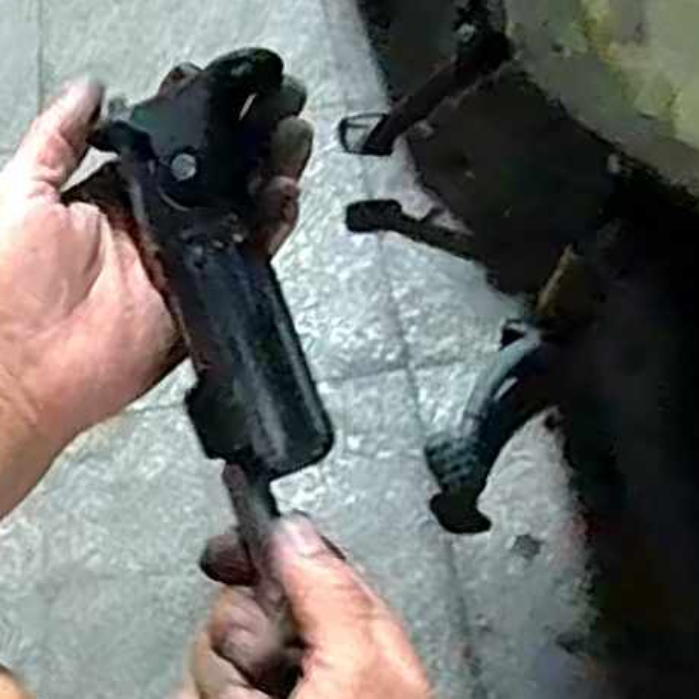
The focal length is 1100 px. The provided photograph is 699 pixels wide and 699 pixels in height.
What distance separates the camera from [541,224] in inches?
35.38

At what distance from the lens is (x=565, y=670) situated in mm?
765

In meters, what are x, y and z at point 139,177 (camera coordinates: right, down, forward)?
(-0.079, -0.065, 0.405)

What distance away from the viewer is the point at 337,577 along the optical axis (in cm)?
37.4

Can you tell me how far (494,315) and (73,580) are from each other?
388 mm

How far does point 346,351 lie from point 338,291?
57 mm

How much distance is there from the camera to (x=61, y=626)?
795 millimetres

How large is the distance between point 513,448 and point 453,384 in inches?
2.63

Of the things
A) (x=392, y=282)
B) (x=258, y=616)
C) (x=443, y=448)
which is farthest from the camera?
(x=392, y=282)

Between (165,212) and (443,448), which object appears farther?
(443,448)

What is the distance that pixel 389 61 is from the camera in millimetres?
1080

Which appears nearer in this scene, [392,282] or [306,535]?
[306,535]

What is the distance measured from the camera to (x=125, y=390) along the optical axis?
0.400m

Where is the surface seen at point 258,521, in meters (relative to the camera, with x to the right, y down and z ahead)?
(-0.032, 0.059, 0.386)

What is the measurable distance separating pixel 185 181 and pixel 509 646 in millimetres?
494

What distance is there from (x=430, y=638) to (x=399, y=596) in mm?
36

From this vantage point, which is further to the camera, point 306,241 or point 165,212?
point 306,241

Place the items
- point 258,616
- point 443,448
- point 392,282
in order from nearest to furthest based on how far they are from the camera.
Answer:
1. point 258,616
2. point 443,448
3. point 392,282

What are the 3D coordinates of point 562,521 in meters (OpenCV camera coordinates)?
(0.151, 0.122, 0.827)

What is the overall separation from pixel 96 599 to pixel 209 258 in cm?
48.3

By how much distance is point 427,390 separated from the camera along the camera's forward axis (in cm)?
88.1

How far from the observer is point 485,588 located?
80.5cm

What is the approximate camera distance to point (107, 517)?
83.9cm
